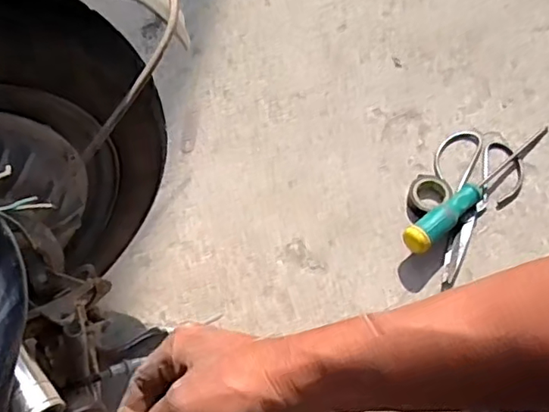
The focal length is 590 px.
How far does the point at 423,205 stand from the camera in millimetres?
638

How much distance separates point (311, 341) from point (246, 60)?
50.6cm

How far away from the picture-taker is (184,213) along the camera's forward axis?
656 millimetres

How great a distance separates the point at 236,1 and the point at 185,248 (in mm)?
365

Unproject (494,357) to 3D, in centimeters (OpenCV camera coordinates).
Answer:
(10.6, 7.3, 27.7)

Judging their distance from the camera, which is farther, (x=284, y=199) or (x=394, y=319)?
(x=284, y=199)

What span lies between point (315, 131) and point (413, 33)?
20.2 cm

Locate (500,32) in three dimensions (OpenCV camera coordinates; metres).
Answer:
(0.293, -0.225, 0.748)

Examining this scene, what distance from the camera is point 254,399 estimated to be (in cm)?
32.2

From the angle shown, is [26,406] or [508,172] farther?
[508,172]

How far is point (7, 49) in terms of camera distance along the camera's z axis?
31.5 centimetres

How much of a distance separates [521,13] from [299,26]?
294 millimetres

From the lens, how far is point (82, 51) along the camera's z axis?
0.356 m

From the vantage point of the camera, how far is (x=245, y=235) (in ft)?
2.107

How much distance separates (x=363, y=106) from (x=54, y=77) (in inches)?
17.28

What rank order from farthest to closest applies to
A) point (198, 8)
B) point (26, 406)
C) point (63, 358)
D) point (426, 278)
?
point (198, 8) > point (426, 278) > point (63, 358) > point (26, 406)

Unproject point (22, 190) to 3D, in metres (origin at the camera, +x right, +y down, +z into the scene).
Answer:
(-0.161, -0.010, 0.383)

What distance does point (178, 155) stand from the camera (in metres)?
0.692

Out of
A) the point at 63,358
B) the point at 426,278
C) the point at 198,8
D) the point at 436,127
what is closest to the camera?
the point at 63,358

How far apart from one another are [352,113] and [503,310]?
468 millimetres

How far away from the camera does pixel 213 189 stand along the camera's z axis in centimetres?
67.1

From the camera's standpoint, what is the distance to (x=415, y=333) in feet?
0.965

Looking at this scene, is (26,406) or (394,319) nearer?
(394,319)
